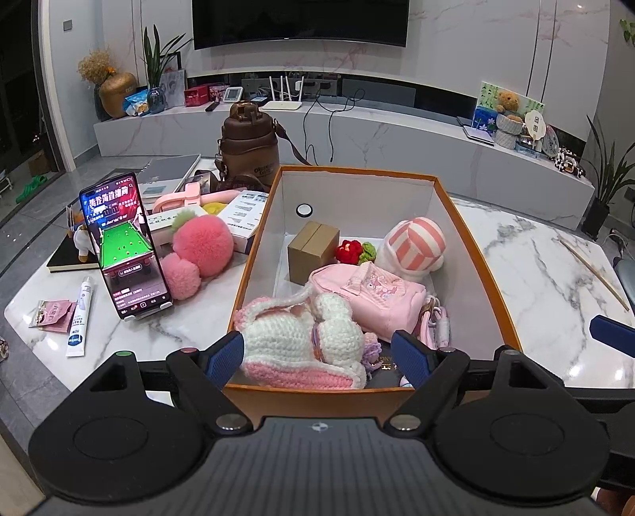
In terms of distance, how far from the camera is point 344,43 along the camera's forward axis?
1.232 meters

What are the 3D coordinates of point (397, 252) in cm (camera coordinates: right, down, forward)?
(8.4, -1.4, 31.2)

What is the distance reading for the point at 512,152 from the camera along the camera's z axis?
1163 mm

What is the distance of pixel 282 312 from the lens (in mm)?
200

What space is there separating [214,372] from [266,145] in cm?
46.0

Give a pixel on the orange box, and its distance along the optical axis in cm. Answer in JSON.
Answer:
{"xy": [472, 246], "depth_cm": 27.1}

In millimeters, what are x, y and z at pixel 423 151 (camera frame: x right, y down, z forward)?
(502, -548, 1297)

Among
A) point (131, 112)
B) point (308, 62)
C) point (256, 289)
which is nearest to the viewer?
point (256, 289)

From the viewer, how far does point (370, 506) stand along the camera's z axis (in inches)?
1.43

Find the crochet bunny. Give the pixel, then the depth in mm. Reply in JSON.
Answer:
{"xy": [301, 341], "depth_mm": 194}

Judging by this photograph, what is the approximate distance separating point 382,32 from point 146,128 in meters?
1.560

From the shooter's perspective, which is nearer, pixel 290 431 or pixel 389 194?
pixel 290 431

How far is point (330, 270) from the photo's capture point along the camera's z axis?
12.37 inches

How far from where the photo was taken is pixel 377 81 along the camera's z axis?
136.0cm

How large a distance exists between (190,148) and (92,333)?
1.632m

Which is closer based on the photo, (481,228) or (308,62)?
(481,228)

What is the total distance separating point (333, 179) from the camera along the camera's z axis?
14.90 inches

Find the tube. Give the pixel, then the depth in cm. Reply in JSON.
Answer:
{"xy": [81, 317], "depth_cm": 30.1}

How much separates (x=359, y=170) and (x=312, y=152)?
118.3 cm

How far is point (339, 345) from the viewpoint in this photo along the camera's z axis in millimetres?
203
